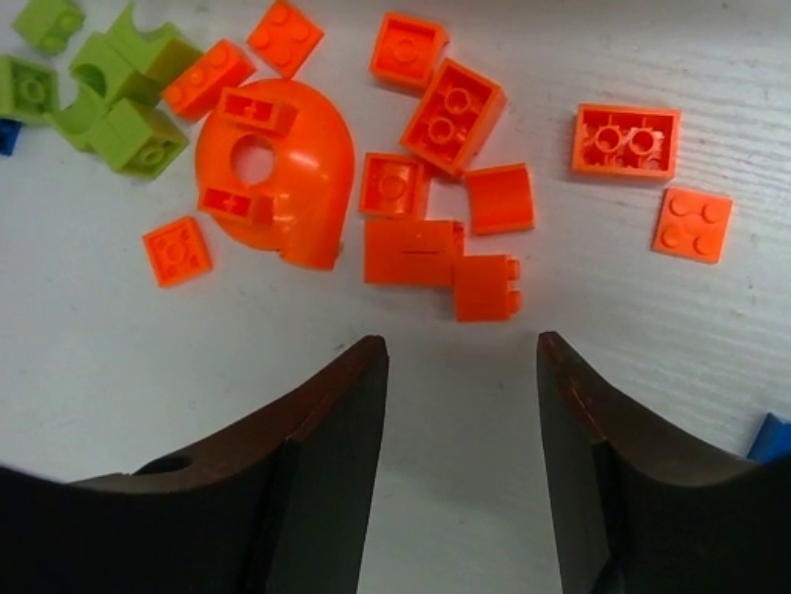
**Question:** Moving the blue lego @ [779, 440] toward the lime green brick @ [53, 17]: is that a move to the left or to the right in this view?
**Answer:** left

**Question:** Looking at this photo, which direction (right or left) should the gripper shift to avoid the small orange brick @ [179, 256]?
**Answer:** right

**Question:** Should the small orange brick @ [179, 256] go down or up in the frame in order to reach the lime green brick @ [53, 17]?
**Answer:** up

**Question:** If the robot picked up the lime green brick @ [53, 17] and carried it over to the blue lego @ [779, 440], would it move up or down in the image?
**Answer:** down

